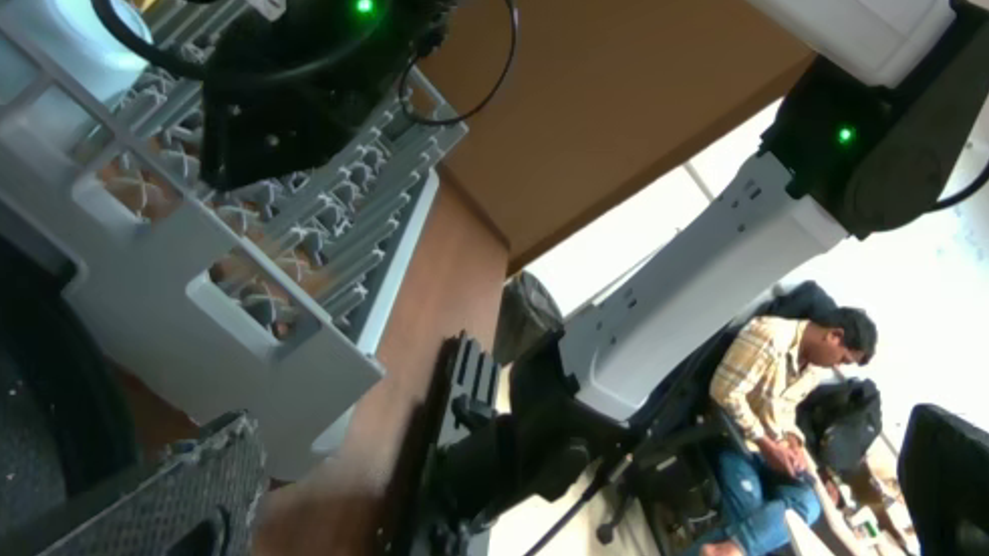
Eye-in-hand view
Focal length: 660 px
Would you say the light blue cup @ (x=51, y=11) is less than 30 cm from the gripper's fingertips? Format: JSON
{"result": false}
